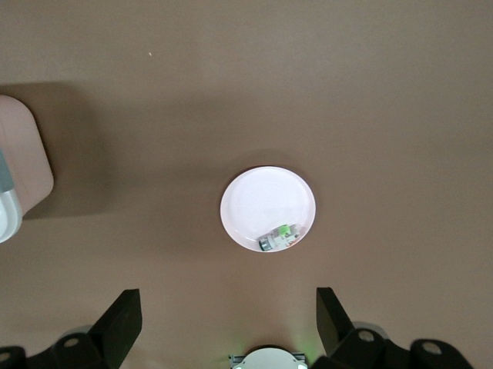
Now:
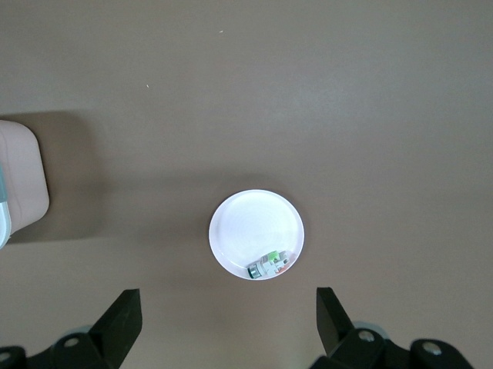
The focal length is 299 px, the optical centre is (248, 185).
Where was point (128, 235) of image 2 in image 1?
[138, 211]
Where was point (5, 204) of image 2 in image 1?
[12, 191]
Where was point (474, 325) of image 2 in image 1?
[468, 288]
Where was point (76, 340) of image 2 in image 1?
on the gripper
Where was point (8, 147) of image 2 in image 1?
[4, 128]
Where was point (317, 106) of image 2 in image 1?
[335, 77]
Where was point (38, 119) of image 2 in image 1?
[30, 91]
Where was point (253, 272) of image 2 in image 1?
[264, 245]
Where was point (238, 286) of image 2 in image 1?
[249, 257]
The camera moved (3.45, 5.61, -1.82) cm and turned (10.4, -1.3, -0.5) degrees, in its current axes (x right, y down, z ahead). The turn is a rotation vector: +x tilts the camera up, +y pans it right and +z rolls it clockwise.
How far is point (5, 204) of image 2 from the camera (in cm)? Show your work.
In image 1: (12, 191)
Lens distortion: small
Without the rotation = (12, 191) rotated by (-10.4, 1.3, 0.5) degrees = (18, 243)
Shift in y = 243 - 204 = 39 px
Pixels from centre = 243 - 185 = 58 px
Depth = (focal length · move down - pixels from centre · move ahead) / shift = (299 · 5.61 - 58 · (-1.82)) / 39 = (1677.39 - (-105.56)) / 39 = 1782.95 / 39 = 45.7 cm
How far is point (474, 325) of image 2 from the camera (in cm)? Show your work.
In image 1: (468, 288)
Lens distortion: small
Without the rotation = (468, 288) rotated by (-10.4, 1.3, 0.5) degrees = (497, 358)
Shift in y = 358 - 325 = 33 px
Pixels from centre = 358 - 185 = 173 px
Depth = (focal length · move down - pixels from centre · move ahead) / shift = (299 · 5.61 - 173 · (-1.82)) / 33 = (1677.39 - (-314.86)) / 33 = 1992.25 / 33 = 60.4 cm
